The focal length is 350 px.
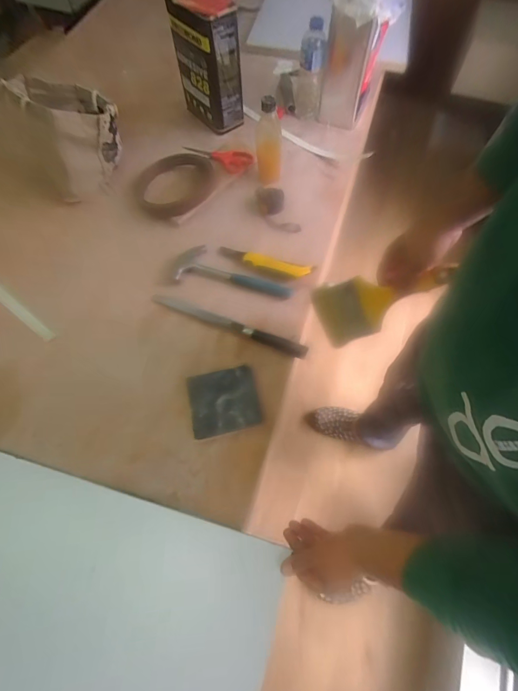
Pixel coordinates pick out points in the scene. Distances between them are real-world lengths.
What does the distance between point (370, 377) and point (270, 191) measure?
68.3 centimetres

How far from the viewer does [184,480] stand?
56.2cm

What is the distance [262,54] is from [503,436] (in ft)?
4.131

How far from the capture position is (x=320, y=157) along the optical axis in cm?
85.6

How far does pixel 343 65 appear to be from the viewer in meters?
0.890

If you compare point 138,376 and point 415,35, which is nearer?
point 138,376

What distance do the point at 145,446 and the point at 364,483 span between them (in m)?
0.793

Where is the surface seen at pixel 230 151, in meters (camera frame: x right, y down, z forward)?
(-0.065, -0.454, 0.835)

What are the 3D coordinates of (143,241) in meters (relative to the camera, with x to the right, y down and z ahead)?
(-0.252, -0.226, 0.781)

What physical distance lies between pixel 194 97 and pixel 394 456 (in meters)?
1.183

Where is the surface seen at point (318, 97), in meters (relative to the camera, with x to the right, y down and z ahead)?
(0.146, -0.602, 0.856)

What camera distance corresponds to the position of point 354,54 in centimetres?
87.5

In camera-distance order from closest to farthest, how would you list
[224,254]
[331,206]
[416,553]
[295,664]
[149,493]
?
[416,553] < [149,493] < [224,254] < [331,206] < [295,664]

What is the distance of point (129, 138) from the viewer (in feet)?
2.854

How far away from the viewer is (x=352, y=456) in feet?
3.817

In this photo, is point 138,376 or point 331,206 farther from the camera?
point 331,206

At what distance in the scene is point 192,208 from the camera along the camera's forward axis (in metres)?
0.812

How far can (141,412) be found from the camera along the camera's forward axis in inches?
24.51

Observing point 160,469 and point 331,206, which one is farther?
point 331,206

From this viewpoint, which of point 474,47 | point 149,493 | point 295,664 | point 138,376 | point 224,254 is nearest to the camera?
point 149,493

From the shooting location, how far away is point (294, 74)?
101.3 centimetres

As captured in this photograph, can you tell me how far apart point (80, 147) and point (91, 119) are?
0.199 feet

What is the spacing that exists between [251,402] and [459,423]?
34.5cm
